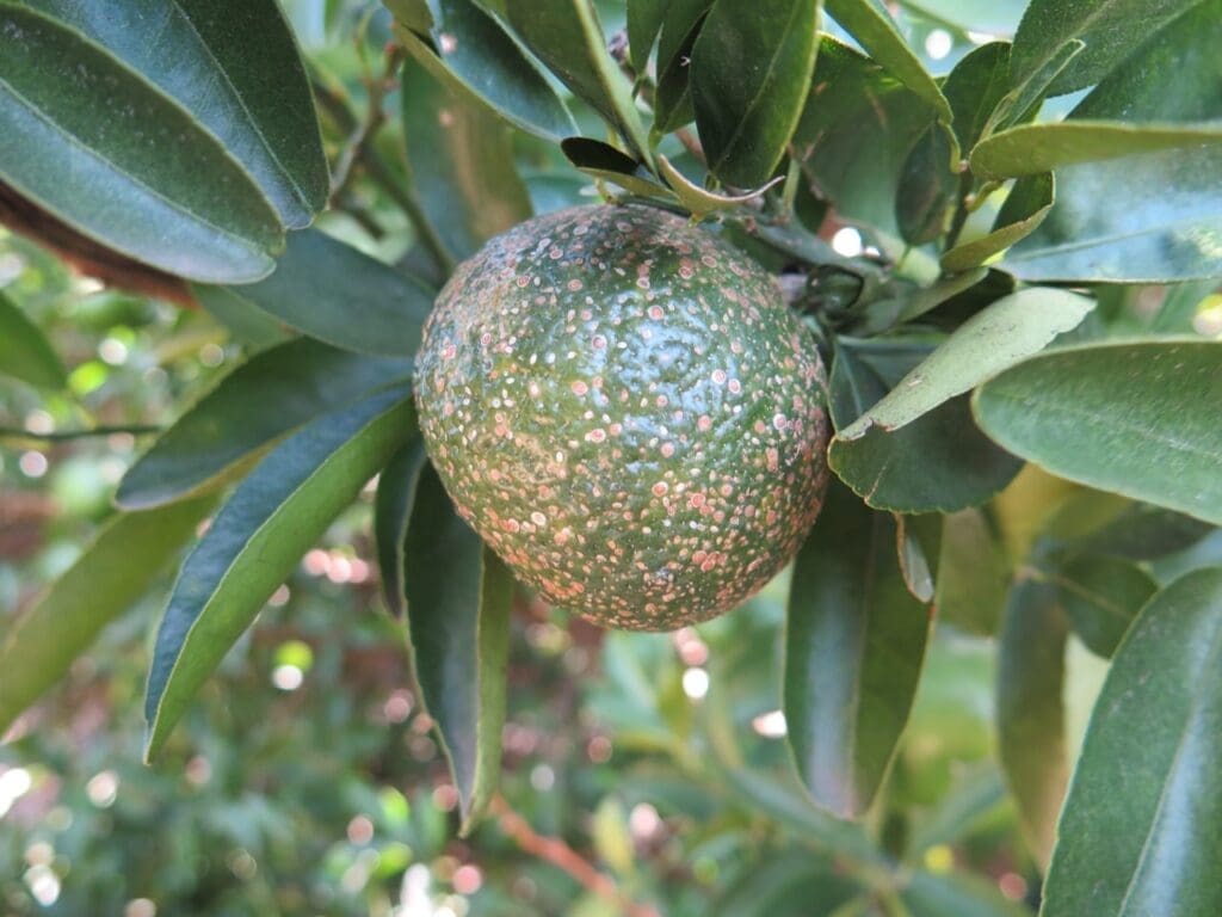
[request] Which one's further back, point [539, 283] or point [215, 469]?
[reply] point [215, 469]
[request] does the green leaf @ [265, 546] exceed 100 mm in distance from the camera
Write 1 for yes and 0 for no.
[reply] 1
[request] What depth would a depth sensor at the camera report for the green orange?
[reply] approx. 227 mm
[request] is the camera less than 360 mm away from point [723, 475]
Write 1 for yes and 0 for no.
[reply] 1
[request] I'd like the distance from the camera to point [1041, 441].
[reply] approx. 207 mm
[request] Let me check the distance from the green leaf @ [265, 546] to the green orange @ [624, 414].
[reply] approx. 59 mm
